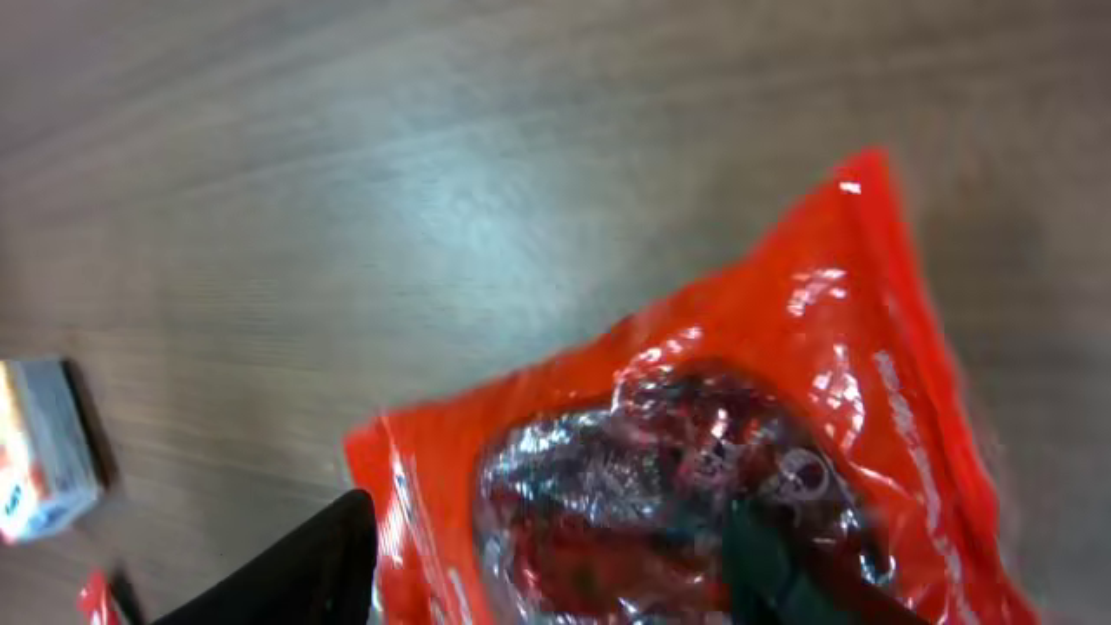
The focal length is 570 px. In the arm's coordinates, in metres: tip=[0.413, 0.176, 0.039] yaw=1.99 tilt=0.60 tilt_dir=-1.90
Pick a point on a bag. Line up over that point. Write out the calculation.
Bag: at (695, 434)
Where the gripper would land: (608, 473)
Gap right in the image ≈ 0.017 m
Gap up in the image ≈ 0.010 m
Image right, in the arm's axes = (cos(yaw), sin(yaw)) = (cos(1.99), sin(1.99)) = (-0.407, 0.913)
Image up, in the arm's axes = (-sin(yaw), cos(yaw)) = (-0.913, -0.407)
Move = gap right × image right + gap up × image up = 0.017 × (-0.407, 0.913) + 0.010 × (-0.913, -0.407) = (-0.016, 0.011) m
Goal = tip + move = (0.413, 0.176) + (-0.016, 0.011) = (0.397, 0.187) m
Distance to move = √((-0.016)² + 0.011²) = 0.019 m
Lined up to begin with (within 0.02 m)? 0.019 < 0.02, so yes
